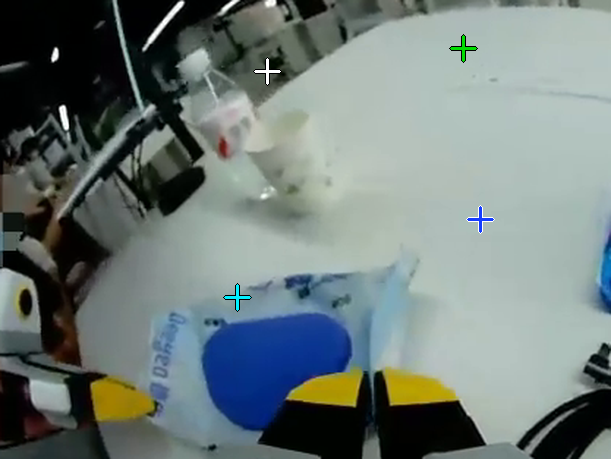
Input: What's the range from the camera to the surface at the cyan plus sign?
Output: 23.0 centimetres
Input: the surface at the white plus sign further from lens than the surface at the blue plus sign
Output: Yes
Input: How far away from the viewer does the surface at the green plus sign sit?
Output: 42.3 centimetres
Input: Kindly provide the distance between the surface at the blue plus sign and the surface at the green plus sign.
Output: 41.5 centimetres
